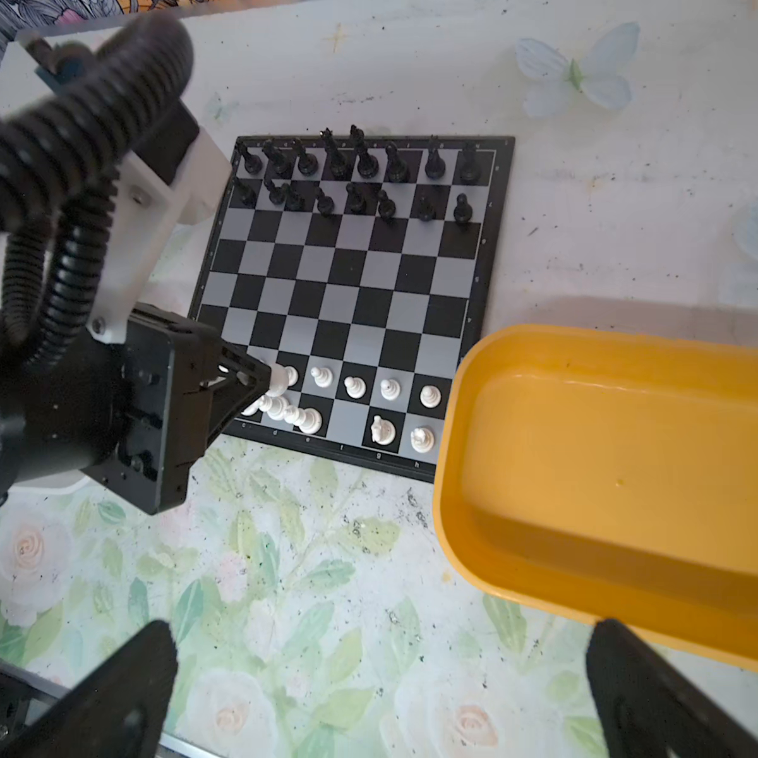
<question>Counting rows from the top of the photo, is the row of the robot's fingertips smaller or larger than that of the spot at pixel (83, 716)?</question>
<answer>smaller</answer>
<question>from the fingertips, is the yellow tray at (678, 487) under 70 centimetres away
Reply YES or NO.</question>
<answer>YES</answer>
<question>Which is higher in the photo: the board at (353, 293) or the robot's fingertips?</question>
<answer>the board at (353, 293)</answer>
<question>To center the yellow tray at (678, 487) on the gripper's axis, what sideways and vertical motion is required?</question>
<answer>21.1 centimetres right and 9.8 centimetres down</answer>
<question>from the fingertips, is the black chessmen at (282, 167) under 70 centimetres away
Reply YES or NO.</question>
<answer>YES</answer>
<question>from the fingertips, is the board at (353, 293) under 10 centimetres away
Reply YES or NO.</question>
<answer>NO</answer>
